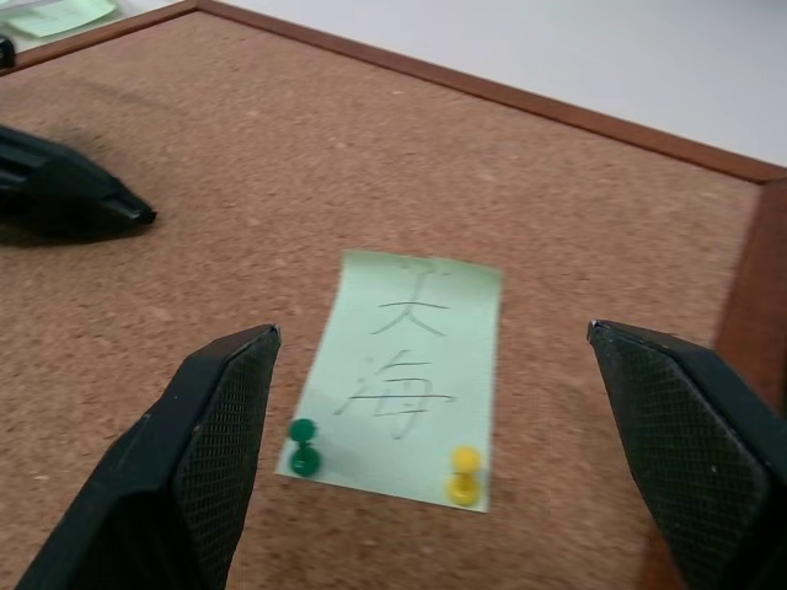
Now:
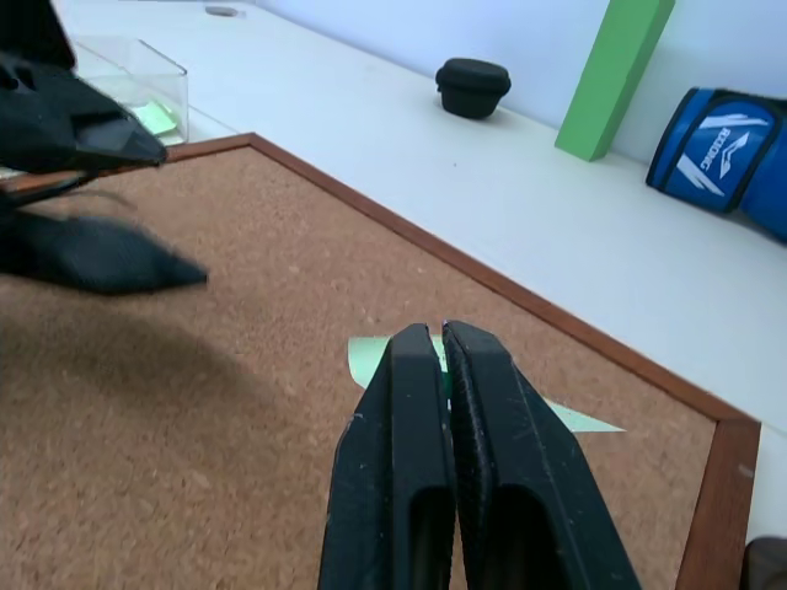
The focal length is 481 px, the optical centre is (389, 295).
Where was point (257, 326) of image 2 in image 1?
[215, 169]
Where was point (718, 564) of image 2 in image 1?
[764, 317]
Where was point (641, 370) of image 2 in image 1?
[665, 147]
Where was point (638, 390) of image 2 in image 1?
[663, 168]
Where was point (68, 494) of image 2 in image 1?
[22, 343]
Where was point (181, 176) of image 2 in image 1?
[124, 50]
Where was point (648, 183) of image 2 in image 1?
out of view
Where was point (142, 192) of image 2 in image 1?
[83, 70]
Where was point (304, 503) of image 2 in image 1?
[274, 319]
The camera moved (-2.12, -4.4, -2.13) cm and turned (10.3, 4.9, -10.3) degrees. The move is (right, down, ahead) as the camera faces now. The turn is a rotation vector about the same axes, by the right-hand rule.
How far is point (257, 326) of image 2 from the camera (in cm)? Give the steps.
Same point in image 1: (215, 169)
Lens distortion: small
Without the rotation = (215, 169) rotated by (-10.3, -4.9, 10.3) degrees = (192, 223)
Parallax in y = 223 - 326 = -103 px
Pixels from centre = 223 - 295 = -72 px
Depth = (focal length * move down - pixels from centre * move ahead) / parallax = (481 * (-4.4) - (-72) * (-2.13)) / (-103) = (-2116.4 - 153.36) / (-103) = -2269.76 / (-103) = 22.0 cm
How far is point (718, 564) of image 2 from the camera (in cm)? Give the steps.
Same point in image 1: (764, 317)
Lens distortion: small
Without the rotation = (764, 317) rotated by (-10.3, -4.9, 10.3) degrees = (697, 463)
Parallax in y = 463 - 564 = -101 px
Pixels from centre = 463 - 295 = 168 px
Depth = (focal length * move down - pixels from centre * move ahead) / parallax = (481 * (-4.4) - 168 * (-2.13)) / (-101) = (-2116.4 - (-357.84)) / (-101) = -1758.56 / (-101) = 17.4 cm
